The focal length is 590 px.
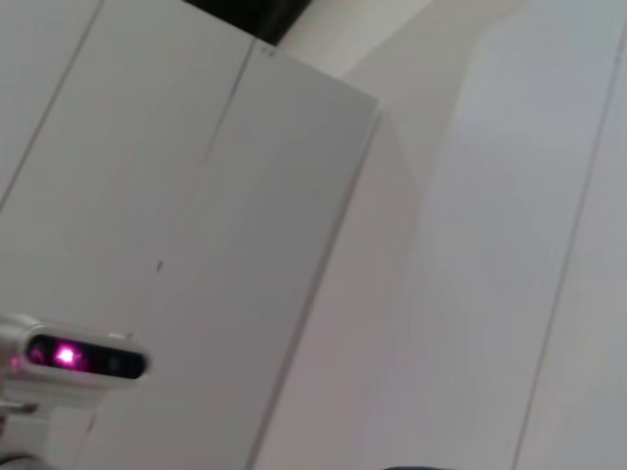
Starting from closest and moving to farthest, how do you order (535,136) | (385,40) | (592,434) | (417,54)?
1. (592,434)
2. (535,136)
3. (417,54)
4. (385,40)

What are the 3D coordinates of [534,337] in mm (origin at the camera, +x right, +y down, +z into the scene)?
(256, 119, 712)

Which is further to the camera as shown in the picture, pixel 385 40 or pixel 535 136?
pixel 385 40

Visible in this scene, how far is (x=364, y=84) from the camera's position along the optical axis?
1722mm

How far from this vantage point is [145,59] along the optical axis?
1393 mm

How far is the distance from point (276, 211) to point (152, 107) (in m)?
0.377

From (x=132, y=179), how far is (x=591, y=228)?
100.2 cm

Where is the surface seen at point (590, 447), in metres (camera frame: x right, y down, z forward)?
(0.267, 0.208, 0.591)

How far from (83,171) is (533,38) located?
3.147 feet

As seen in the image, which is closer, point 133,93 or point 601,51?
point 601,51

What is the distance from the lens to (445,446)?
77.8cm

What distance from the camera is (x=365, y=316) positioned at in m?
1.128

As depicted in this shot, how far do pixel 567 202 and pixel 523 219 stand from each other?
0.235 feet

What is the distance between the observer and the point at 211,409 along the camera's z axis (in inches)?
53.18

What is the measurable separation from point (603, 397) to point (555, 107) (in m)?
0.424

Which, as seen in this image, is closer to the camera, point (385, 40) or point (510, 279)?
point (510, 279)

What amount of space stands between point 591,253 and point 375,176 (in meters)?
0.730

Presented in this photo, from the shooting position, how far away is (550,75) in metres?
0.885

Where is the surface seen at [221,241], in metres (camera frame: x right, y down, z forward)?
(-0.232, 0.009, 1.401)

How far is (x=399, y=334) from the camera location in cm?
98.5

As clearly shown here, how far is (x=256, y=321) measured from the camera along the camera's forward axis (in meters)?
1.401

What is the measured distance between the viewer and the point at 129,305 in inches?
52.19

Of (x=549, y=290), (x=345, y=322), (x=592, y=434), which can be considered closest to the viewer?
(x=592, y=434)
